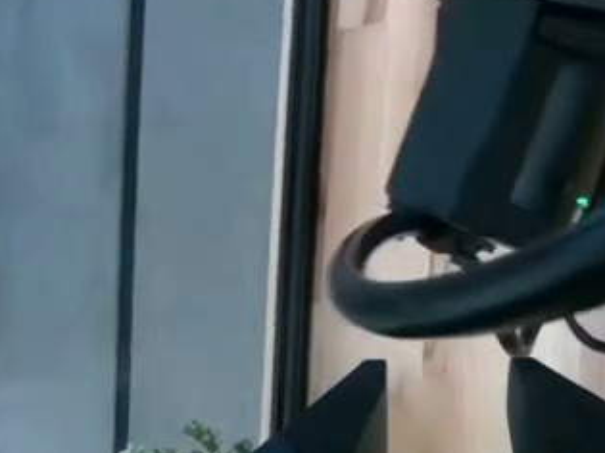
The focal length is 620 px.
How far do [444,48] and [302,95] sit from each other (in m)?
0.315

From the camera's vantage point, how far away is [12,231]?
8.172 ft

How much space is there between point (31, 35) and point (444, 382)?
8.009 ft

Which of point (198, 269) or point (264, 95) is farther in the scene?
point (198, 269)

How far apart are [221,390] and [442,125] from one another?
1.677 m

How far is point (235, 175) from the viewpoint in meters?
1.748

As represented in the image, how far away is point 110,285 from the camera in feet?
6.860

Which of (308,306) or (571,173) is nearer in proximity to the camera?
(571,173)

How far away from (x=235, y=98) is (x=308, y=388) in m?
1.390

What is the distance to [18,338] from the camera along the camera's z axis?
243.4 cm

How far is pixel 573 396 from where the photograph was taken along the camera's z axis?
0.269 feet

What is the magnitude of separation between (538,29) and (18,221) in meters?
2.562

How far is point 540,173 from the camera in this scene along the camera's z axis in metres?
0.148

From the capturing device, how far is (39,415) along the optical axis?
7.649 feet

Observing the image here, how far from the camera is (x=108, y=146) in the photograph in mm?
2130

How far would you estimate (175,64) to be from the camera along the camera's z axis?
6.339ft

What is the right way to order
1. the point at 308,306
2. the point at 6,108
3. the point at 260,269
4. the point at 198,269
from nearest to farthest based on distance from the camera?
the point at 308,306
the point at 260,269
the point at 198,269
the point at 6,108

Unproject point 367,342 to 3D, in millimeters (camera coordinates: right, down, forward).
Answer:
(47, 82, 432)

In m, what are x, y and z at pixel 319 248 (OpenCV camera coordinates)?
(0.014, 0.017, 0.466)

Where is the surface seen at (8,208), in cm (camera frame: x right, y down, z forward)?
(-108.1, -6.0, 251.6)

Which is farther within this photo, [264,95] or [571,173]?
[264,95]

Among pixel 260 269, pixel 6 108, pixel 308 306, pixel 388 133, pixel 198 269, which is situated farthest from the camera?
pixel 6 108

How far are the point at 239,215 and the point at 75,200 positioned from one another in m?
0.778
